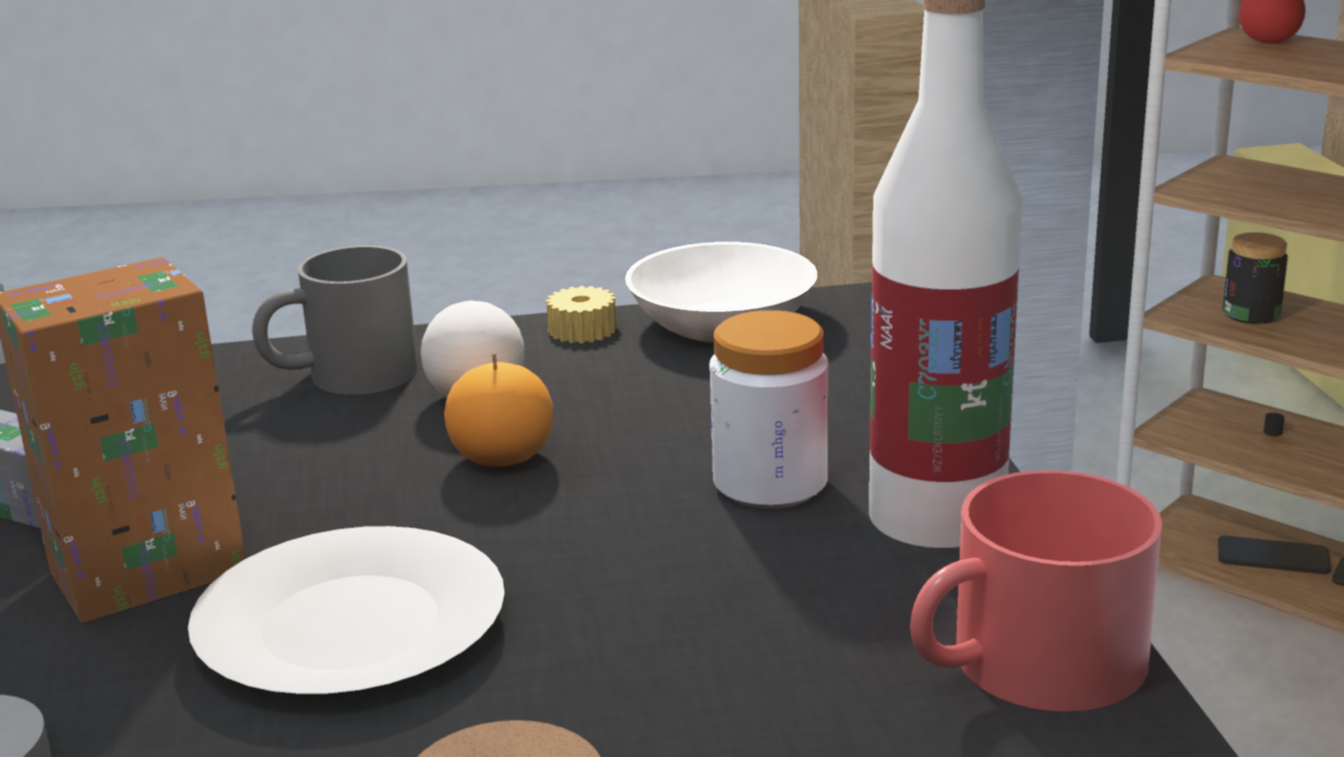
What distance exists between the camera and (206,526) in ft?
2.975

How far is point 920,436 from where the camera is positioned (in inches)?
35.57

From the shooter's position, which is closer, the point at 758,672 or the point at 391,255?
the point at 758,672

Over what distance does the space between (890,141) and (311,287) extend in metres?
2.173

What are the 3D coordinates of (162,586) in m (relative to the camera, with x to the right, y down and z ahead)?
(-0.269, 0.110, 0.905)

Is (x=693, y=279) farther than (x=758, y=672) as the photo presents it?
Yes

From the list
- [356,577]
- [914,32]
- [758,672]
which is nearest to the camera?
[758,672]

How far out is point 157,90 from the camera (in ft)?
13.631

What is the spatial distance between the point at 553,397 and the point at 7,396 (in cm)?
37.1

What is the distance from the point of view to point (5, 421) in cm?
100.4

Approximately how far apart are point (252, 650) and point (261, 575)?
68 mm

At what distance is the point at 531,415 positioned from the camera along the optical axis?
39.61 inches

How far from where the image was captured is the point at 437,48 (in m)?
4.146

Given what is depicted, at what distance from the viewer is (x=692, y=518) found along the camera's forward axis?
967 millimetres

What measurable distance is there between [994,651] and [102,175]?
382.8 cm

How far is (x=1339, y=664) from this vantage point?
227.7cm

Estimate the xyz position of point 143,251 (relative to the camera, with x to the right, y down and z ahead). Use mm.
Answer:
(-1214, -292, 3939)
